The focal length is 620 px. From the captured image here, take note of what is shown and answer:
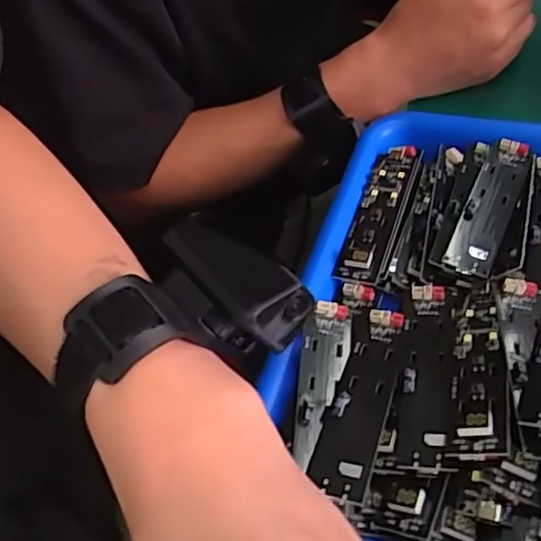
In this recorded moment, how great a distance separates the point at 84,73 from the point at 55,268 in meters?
0.227

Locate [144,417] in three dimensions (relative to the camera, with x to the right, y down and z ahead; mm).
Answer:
(-41, 48, 213)

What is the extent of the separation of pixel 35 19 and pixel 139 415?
1.002 ft

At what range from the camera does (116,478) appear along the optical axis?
216 mm

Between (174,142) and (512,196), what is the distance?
0.890ft

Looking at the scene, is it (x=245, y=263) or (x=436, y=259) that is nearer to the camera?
(x=245, y=263)

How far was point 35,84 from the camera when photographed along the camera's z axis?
0.434 metres

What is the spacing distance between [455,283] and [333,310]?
0.215 ft

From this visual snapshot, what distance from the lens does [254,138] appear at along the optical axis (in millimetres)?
477

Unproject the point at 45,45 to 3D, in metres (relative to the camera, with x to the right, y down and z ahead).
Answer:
(-0.149, -0.150, 0.418)

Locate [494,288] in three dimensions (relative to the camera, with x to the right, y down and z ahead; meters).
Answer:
(0.107, 0.009, 0.293)

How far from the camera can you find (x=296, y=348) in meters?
0.287

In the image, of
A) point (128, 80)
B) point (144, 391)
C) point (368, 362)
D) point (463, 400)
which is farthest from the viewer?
point (128, 80)

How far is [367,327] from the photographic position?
297 mm

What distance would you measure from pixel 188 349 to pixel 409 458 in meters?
0.098

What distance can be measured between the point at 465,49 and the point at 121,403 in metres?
0.338

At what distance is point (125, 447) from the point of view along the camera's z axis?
21.6cm

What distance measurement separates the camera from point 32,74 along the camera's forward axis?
0.430 meters

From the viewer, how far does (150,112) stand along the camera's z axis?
46.7 cm

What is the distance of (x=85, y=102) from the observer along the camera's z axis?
0.443 m

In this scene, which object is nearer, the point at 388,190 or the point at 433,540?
the point at 433,540

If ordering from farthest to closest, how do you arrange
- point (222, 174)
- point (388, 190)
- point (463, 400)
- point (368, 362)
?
point (222, 174) → point (388, 190) → point (368, 362) → point (463, 400)
